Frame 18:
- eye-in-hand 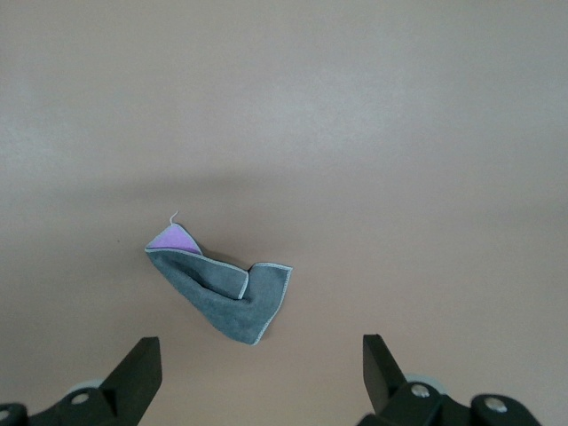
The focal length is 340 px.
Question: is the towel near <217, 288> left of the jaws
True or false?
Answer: True.

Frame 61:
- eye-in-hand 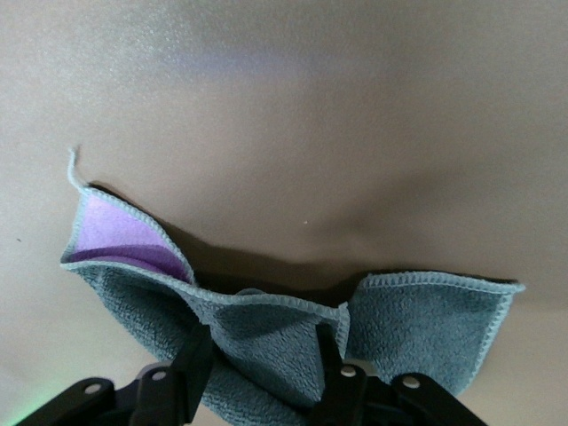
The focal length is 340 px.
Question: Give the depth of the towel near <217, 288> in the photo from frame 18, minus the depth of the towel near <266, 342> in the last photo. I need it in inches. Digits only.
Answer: 14.6

